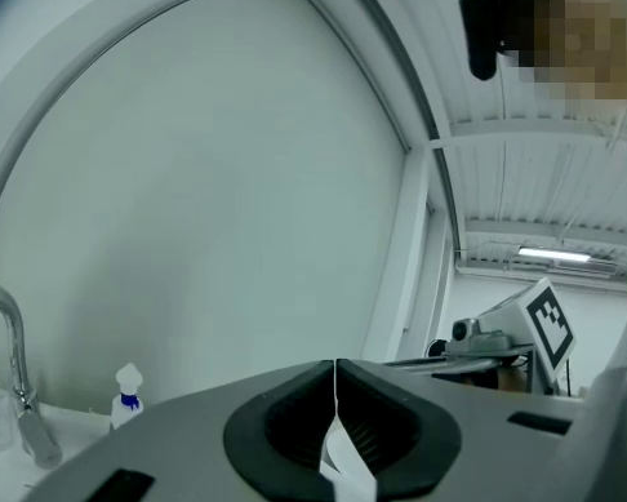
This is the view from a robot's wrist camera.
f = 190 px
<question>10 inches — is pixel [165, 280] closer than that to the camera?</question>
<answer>No.</answer>
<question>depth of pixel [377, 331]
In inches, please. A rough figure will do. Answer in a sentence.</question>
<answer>Its depth is about 40 inches.</answer>
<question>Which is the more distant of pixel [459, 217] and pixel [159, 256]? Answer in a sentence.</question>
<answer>Pixel [459, 217] is the more distant one.</answer>
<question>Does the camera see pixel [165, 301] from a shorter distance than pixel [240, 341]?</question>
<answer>Yes.</answer>
